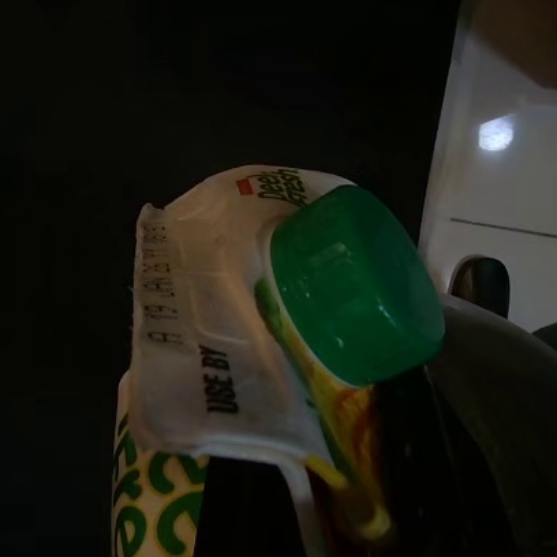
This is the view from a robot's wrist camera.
**Question:** Not the length, the width: how wide is the green cap at column 350, row 275? No need to be exact.
**Answer:** 2 centimeters

